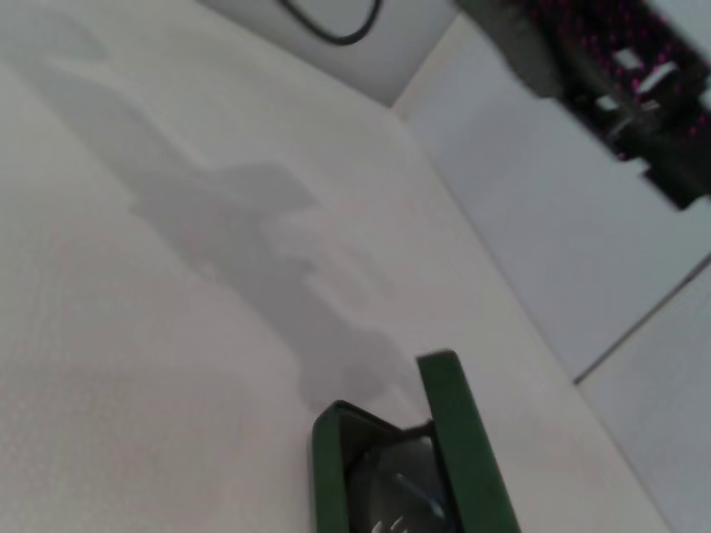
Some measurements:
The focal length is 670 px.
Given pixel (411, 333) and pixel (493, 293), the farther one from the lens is pixel (493, 293).
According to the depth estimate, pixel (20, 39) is 332mm from the camera.
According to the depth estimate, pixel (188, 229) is 308mm from the camera.
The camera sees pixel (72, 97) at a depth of 328mm.
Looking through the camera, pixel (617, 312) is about 448mm away.
